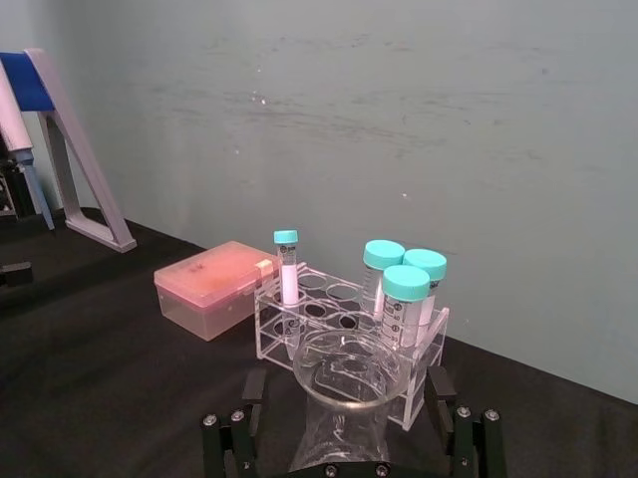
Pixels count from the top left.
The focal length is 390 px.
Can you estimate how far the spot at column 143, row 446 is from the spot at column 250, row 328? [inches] About 6.1 in.
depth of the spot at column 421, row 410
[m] I'd estimate 0.328 m.
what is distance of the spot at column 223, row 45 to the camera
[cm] About 81.2 cm from the camera.
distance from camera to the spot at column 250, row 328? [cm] 42.1 cm, roughly.
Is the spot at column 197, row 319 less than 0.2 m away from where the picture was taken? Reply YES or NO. NO
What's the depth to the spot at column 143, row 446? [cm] 29.0 cm from the camera.
